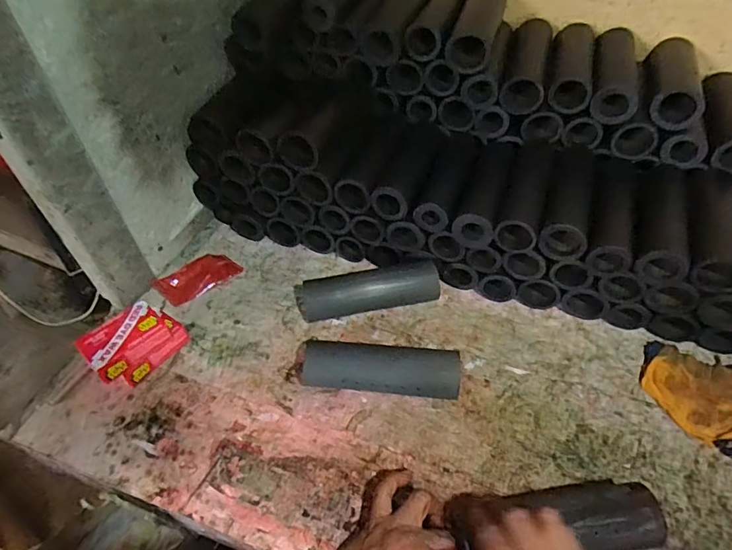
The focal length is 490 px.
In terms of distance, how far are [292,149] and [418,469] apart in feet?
1.36

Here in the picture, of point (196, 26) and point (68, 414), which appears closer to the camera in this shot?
point (68, 414)

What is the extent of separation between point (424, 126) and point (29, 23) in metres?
0.49

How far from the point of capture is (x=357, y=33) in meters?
0.67

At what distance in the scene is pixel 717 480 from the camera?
0.50 m

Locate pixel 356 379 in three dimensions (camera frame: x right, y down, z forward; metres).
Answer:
(-0.011, 0.118, 0.551)

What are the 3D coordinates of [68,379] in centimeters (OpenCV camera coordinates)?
(-36.9, 13.0, 60.3)

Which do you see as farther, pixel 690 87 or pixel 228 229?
pixel 228 229

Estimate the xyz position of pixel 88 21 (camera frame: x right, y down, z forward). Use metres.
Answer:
(-0.289, -0.264, 0.506)

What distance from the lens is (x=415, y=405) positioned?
56.8 cm

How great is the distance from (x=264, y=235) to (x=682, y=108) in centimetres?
59.9

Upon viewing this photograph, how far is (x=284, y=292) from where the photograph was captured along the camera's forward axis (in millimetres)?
704

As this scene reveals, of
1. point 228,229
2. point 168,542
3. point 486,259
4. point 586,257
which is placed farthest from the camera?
point 168,542

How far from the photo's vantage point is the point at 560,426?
54.6 cm

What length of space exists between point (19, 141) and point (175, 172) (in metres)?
0.25

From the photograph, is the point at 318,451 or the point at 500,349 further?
the point at 500,349

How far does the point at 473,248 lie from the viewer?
64.1 cm

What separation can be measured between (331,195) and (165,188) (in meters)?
0.24

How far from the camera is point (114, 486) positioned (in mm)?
516

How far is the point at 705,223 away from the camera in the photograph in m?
0.56

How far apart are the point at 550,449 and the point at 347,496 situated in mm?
224

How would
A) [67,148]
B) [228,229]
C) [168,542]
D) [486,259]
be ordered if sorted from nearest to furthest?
1. [67,148]
2. [486,259]
3. [228,229]
4. [168,542]

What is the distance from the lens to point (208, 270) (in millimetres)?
736
